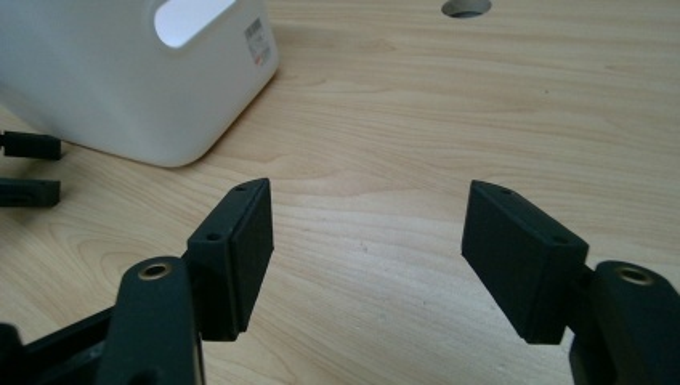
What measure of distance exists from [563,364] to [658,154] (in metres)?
0.146

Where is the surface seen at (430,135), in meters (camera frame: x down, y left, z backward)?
(-0.042, -0.067, -0.256)

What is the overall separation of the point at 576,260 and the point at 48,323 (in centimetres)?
28.6

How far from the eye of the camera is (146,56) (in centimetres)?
21.5

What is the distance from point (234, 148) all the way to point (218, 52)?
0.246 ft

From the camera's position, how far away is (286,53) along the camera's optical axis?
1.221 ft

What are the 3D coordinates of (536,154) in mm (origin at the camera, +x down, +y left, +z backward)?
(-24, -128, -226)

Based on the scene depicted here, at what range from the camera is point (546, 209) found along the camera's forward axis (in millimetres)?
201

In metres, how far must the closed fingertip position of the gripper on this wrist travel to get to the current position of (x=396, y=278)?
0.094

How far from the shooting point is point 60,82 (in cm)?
23.0

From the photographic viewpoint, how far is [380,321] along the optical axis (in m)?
0.180

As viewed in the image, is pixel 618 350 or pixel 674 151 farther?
pixel 674 151

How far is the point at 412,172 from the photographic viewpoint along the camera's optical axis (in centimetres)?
23.8

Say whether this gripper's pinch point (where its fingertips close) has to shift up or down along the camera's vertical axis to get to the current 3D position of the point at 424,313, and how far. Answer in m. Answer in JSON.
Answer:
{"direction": "down", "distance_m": 0.056}

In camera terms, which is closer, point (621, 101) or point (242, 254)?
point (242, 254)

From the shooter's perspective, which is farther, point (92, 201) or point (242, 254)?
point (92, 201)

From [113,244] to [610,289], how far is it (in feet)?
0.937

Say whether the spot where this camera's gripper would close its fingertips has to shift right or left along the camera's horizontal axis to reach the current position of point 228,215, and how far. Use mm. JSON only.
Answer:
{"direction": "left", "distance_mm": 34}

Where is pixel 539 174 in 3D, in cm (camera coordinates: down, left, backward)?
(-1.1, -12.5, -21.6)

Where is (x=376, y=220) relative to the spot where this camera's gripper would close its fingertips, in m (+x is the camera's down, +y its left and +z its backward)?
(0.011, -0.014, -0.107)

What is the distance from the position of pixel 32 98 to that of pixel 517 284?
0.358 m

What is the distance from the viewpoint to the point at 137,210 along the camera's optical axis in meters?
0.268

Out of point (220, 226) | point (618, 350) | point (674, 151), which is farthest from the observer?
point (674, 151)

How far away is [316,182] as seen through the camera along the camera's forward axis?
0.250 meters

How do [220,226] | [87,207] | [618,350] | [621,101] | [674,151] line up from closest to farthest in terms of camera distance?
[618,350] < [220,226] < [674,151] < [621,101] < [87,207]

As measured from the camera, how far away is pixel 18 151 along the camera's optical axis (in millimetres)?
315

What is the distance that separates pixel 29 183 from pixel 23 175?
80 mm
